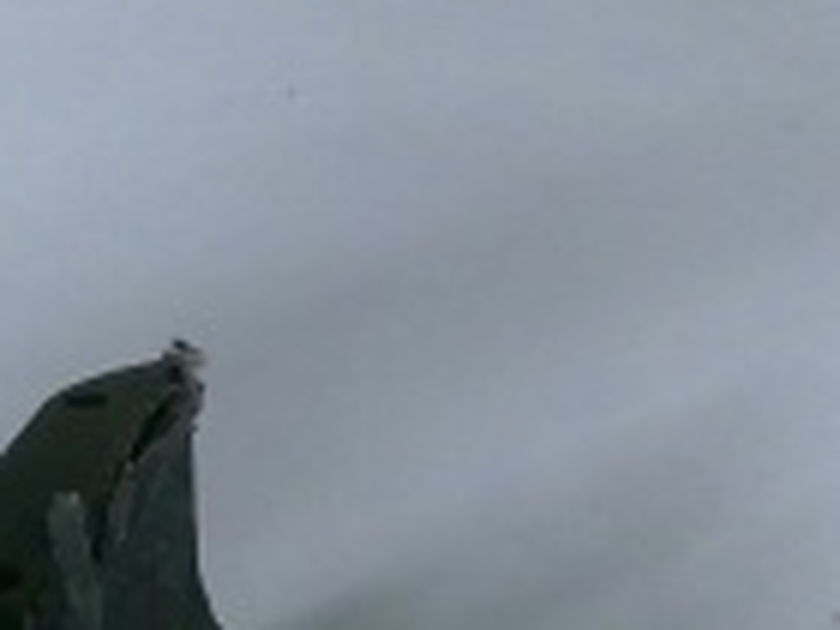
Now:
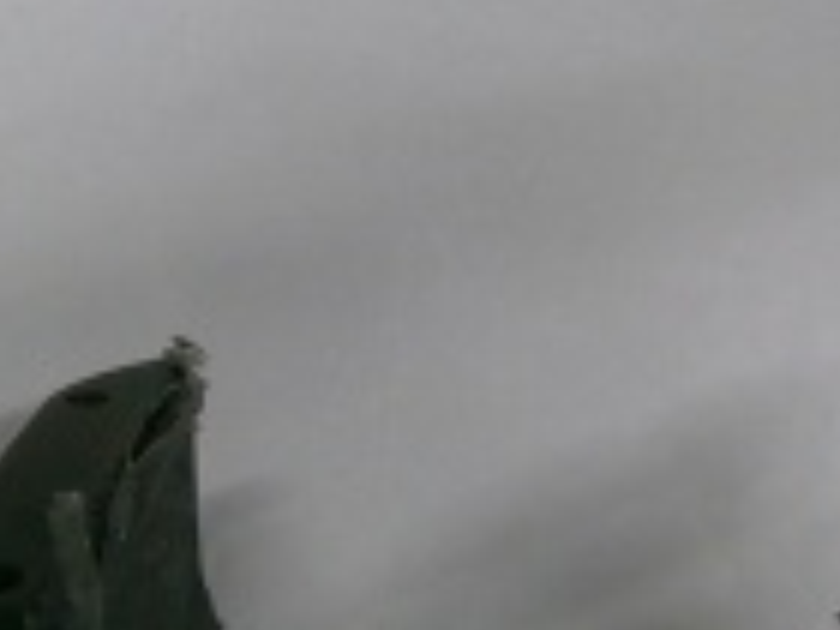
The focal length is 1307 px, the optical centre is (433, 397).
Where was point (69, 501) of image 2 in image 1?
on the gripper
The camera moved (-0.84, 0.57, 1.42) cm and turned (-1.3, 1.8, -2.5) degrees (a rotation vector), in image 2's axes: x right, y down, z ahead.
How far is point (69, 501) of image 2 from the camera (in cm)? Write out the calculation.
Same point in image 1: it moves with the camera, so can't triangulate
Estimated depth ≈ 7.4 cm
